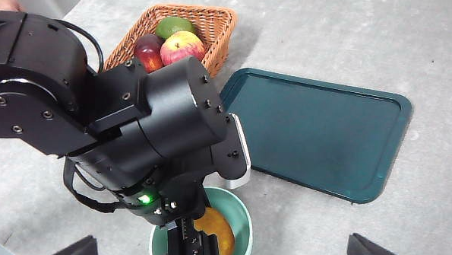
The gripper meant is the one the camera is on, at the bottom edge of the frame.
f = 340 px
TCP lateral offset to the dark green tray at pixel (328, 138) ... 14.0 cm right
the dark green tray depth value ... 45.4 cm
